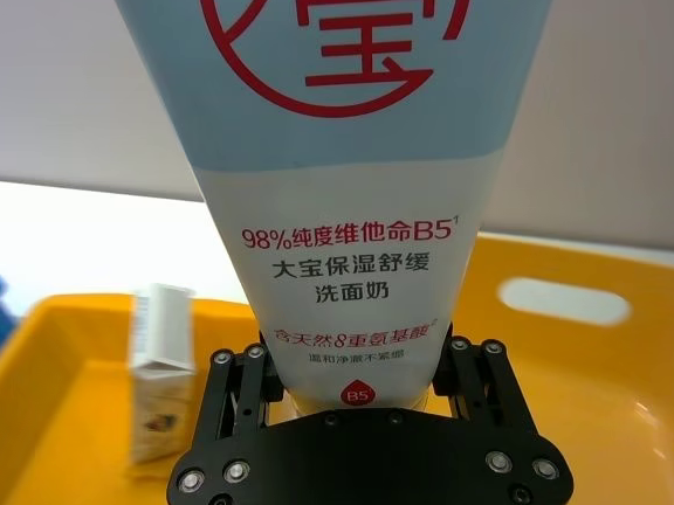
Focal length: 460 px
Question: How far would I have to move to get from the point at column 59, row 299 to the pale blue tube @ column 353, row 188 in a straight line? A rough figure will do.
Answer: 322mm.

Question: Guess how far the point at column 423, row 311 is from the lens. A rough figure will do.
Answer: 110mm.

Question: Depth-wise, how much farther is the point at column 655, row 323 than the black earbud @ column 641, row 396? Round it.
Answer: No black earbud in this image.

